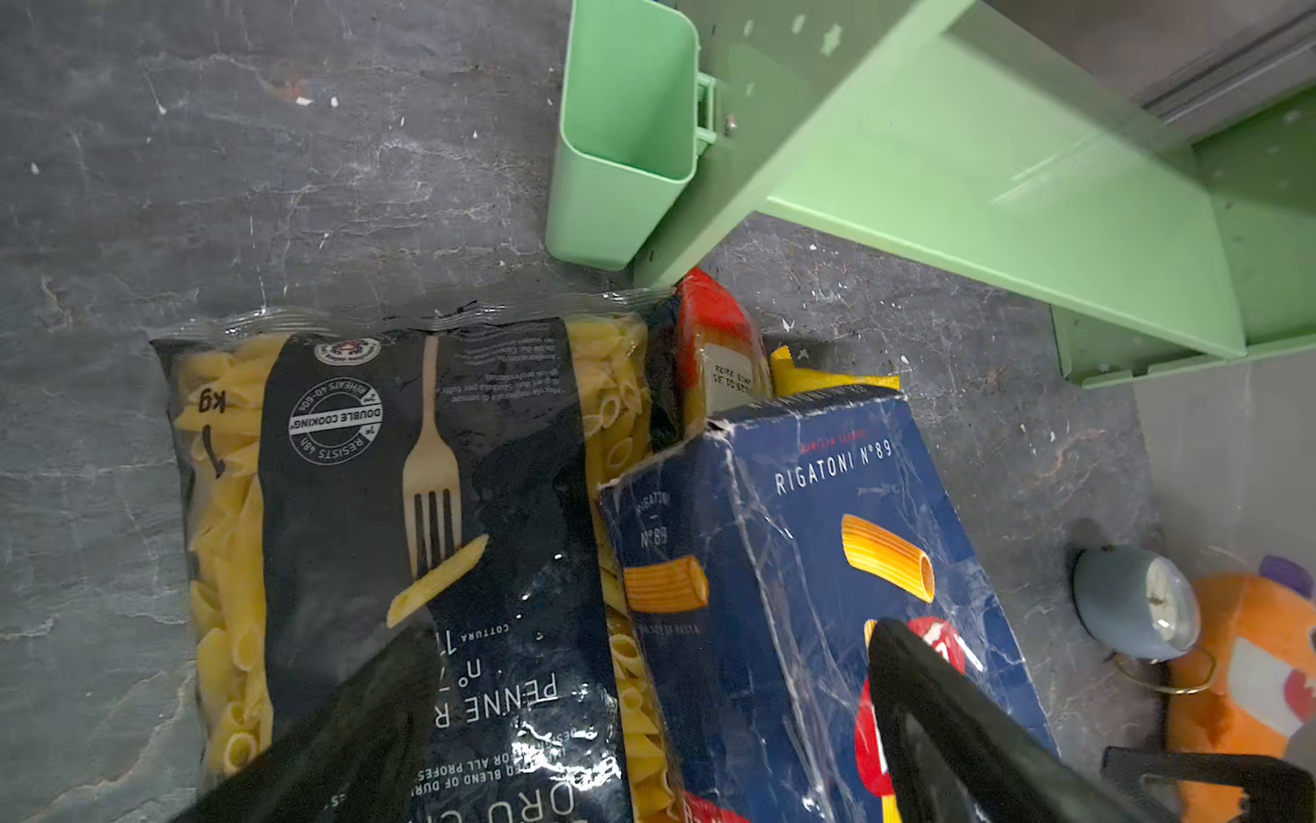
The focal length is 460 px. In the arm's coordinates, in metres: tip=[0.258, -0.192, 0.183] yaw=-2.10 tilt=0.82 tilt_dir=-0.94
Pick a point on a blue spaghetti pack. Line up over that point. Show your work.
Blue spaghetti pack: at (788, 529)
Spot straight below the gripper: (562, 601)
Offset right in the picture ≈ 0.058 m
Offset up in the picture ≈ 0.024 m
Picture right, in the arm's axes = (cos(yaw), sin(yaw)) = (cos(-2.10), sin(-2.10)) = (-0.505, -0.863)
Picture up, in the arm's axes = (-sin(yaw), cos(yaw)) = (0.863, -0.505)
Move = offset right · picture right + offset up · picture up = 0.058 · (-0.505, -0.863) + 0.024 · (0.863, -0.505) = (-0.009, -0.062) m
Target = tip + move = (0.258, -0.192) + (-0.009, -0.062) = (0.249, -0.254) m
Length of the move = √((-0.009)² + (-0.062)²) = 0.063 m
Lined up already (within 0.02 m)? 0.063 ≥ 0.02, so no
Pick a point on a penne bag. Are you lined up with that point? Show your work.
Penne bag: at (399, 458)
Spot straight below the gripper: (562, 601)
Offset right in the picture ≈ -0.059 m
Offset up in the picture ≈ 0.047 m
Picture right, in the arm's axes = (cos(yaw), sin(yaw)) = (cos(-2.10), sin(-2.10)) = (-0.505, -0.863)
Picture up, in the arm's axes = (-sin(yaw), cos(yaw)) = (0.863, -0.505)
Move = offset right · picture right + offset up · picture up = -0.059 · (-0.505, -0.863) + 0.047 · (0.863, -0.505) = (0.070, 0.027) m
Target = tip + move = (0.258, -0.192) + (0.070, 0.027) = (0.328, -0.165) m
Length of the move = √(0.070² + 0.027²) = 0.075 m
Lined up (within 0.02 m)? 0.075 ≥ 0.02, so no
